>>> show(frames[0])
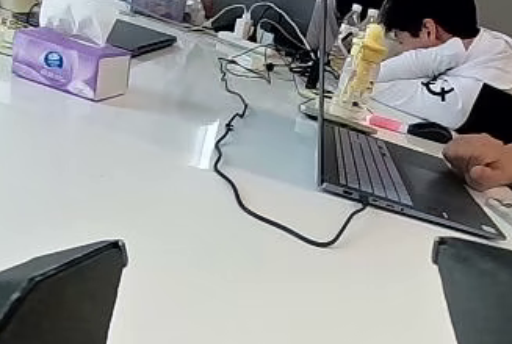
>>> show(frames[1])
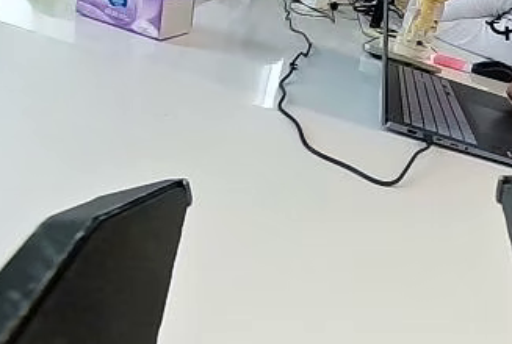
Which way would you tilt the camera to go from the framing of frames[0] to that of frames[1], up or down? down
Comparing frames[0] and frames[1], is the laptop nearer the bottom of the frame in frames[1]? no
